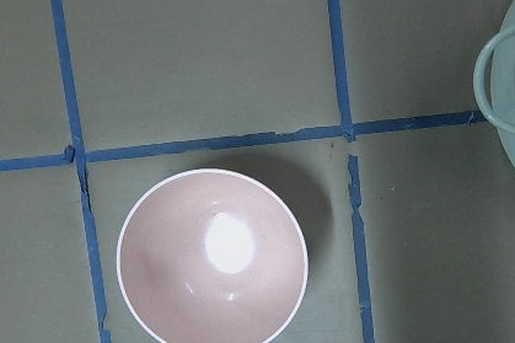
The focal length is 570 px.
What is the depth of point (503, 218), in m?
0.485
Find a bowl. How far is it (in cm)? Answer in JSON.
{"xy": [213, 253], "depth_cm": 50.2}
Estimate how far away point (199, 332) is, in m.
0.466
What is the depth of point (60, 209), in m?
0.513
